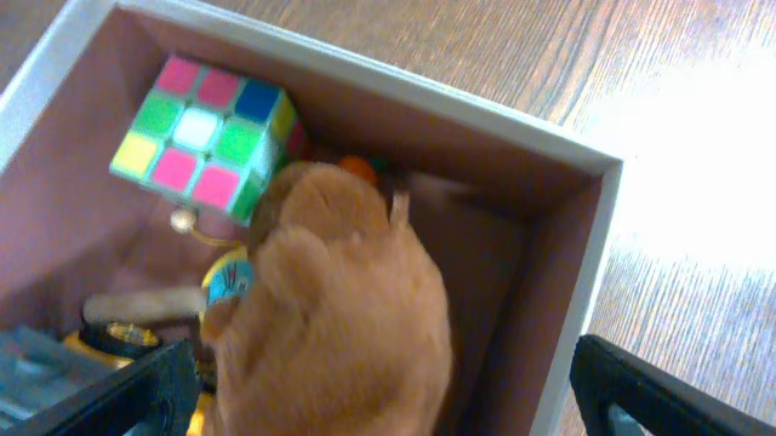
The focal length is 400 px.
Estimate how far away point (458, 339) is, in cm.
18.9
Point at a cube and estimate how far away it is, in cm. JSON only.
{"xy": [214, 137], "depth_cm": 15.6}
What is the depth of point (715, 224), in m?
0.200
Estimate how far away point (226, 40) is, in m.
0.138
